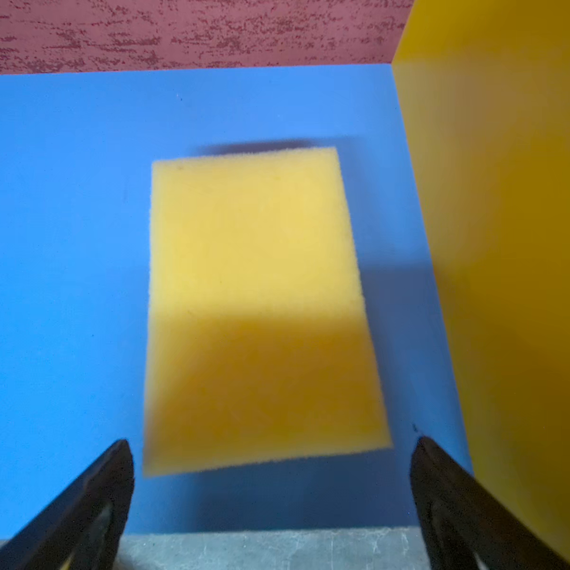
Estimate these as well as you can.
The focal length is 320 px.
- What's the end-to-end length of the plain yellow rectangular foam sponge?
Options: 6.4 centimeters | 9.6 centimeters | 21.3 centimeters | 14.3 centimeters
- 9.6 centimeters
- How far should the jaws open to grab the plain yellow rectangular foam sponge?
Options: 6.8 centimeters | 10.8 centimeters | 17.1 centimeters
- 6.8 centimeters
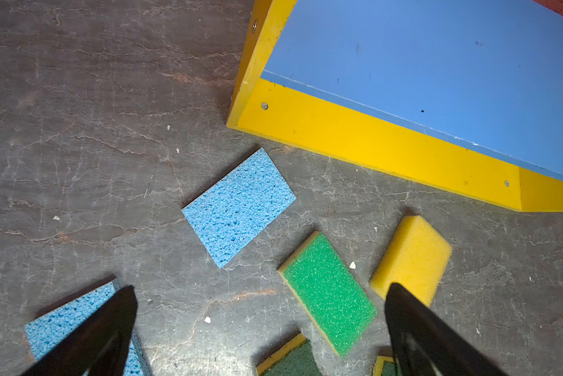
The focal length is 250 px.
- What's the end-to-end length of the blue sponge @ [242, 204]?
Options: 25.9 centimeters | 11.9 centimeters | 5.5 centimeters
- 11.9 centimeters
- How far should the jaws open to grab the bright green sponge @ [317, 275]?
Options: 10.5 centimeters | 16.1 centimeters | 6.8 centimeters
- 6.8 centimeters
